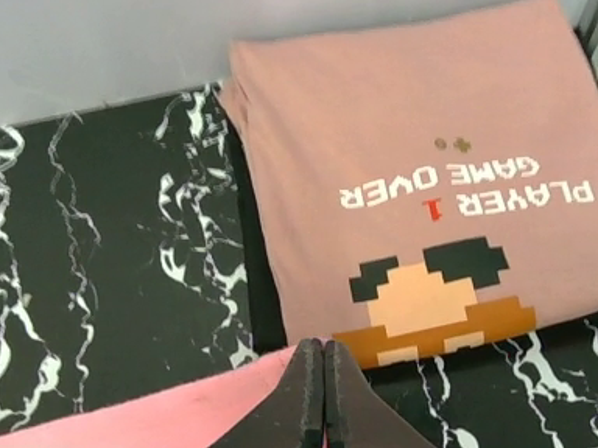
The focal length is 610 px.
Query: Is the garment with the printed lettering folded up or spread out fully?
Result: The garment is folded up.
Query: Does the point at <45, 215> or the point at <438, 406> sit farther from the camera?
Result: point at <45, 215>
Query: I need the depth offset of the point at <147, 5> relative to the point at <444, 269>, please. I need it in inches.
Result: 2.5
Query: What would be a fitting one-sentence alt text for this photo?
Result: A folded salmon t-shirt with a pixel-art print and game text lies on a black surface with white marble veins, with dark gripper tips below.
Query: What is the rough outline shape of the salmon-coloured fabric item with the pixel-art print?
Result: Roughly rectangular
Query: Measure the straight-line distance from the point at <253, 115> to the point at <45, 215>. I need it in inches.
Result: 5.6
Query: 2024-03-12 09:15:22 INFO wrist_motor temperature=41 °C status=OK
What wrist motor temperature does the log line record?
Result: The log line records a wrist motor temperature of 41 °C.
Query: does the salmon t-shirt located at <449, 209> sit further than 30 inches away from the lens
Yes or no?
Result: No
